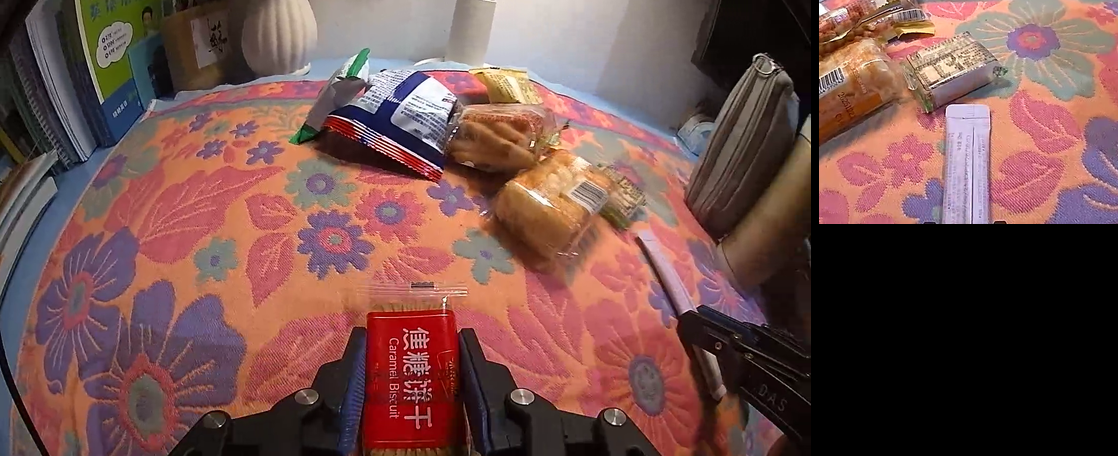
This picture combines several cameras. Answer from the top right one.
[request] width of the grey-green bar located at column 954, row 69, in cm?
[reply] 5.4cm
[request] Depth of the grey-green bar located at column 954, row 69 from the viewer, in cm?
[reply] 17.3cm
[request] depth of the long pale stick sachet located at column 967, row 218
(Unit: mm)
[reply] 131mm
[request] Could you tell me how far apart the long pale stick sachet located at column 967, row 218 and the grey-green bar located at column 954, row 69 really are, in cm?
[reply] 8.9cm
